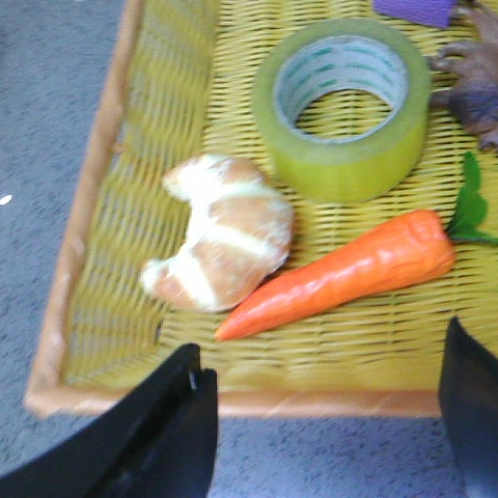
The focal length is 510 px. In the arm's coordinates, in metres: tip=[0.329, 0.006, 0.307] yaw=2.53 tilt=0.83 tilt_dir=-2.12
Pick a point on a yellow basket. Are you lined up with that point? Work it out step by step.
Yellow basket: at (365, 357)
Spot straight below the gripper: (351, 447)
Error right in the picture ~ 0.010 m
Error up in the picture ~ 0.045 m
Picture right, in the arm's axes = (cos(yaw), sin(yaw)) = (cos(2.53), sin(2.53)) = (-0.819, 0.574)
Picture up, in the arm's axes = (-sin(yaw), cos(yaw)) = (-0.574, -0.819)
Move = error right * picture right + error up * picture up = 0.010 * (-0.819, 0.574) + 0.045 * (-0.574, -0.819) = (-0.034, -0.031) m
Target = tip + move = (0.329, 0.006) + (-0.034, -0.031) = (0.295, -0.025) m
Length of the move = sqrt((-0.034)**2 + (-0.031)**2) = 0.046 m
Lined up (within 0.02 m)? 0.046 >= 0.02, so no
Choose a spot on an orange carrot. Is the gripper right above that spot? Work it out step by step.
Orange carrot: at (407, 251)
Spot straight below the gripper: (351, 447)
Error right in the picture ~ 0.036 m
Error up in the picture ~ 0.094 m
Picture right, in the arm's axes = (cos(yaw), sin(yaw)) = (cos(2.53), sin(2.53)) = (-0.819, 0.574)
Picture up, in the arm's axes = (-sin(yaw), cos(yaw)) = (-0.574, -0.819)
Move = error right * picture right + error up * picture up = 0.036 * (-0.819, 0.574) + 0.094 * (-0.574, -0.819) = (-0.083, -0.056) m
Target = tip + move = (0.329, 0.006) + (-0.083, -0.056) = (0.246, -0.050) m
Length of the move = sqrt((-0.083)**2 + (-0.056)**2) = 0.100 m
Lined up (within 0.02 m)? 0.100 >= 0.02, so no
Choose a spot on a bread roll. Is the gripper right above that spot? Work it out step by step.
Bread roll: at (241, 220)
Spot straight below the gripper: (351, 447)
Error right in the picture ~ -0.054 m
Error up in the picture ~ 0.111 m
Picture right, in the arm's axes = (cos(yaw), sin(yaw)) = (cos(2.53), sin(2.53)) = (-0.819, 0.574)
Picture up, in the arm's axes = (-sin(yaw), cos(yaw)) = (-0.574, -0.819)
Move = error right * picture right + error up * picture up = -0.054 * (-0.819, 0.574) + 0.111 * (-0.574, -0.819) = (-0.019, -0.122) m
Target = tip + move = (0.329, 0.006) + (-0.019, -0.122) = (0.310, -0.116) m
Length of the move = sqrt((-0.019)**2 + (-0.122)**2) = 0.123 m
Lined up (within 0.02 m)? 0.123 >= 0.02, so no
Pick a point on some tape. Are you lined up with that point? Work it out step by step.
Tape: at (335, 54)
Spot straight below the gripper: (351, 447)
Error right in the picture ~ 0.002 m
Error up in the picture ~ 0.238 m
Picture right, in the arm's axes = (cos(yaw), sin(yaw)) = (cos(2.53), sin(2.53)) = (-0.819, 0.574)
Picture up, in the arm's axes = (-sin(yaw), cos(yaw)) = (-0.574, -0.819)
Move = error right * picture right + error up * picture up = 0.002 * (-0.819, 0.574) + 0.238 * (-0.574, -0.819) = (-0.138, -0.194) m
Target = tip + move = (0.329, 0.006) + (-0.138, -0.194) = (0.191, -0.188) m
Length of the move = sqrt((-0.138)**2 + (-0.194)**2) = 0.238 m
Lined up (within 0.02 m)? 0.238 >= 0.02, so no
